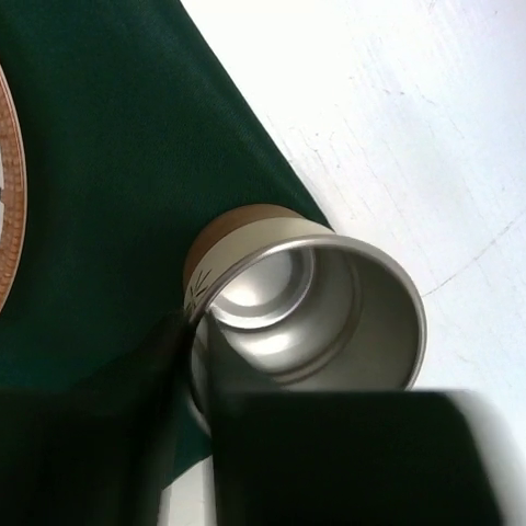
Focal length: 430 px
Prompt: How far are the fingers' ends from the metal cup?
Response: The metal cup is located 7.3 centimeters from the end effector's fingertips.

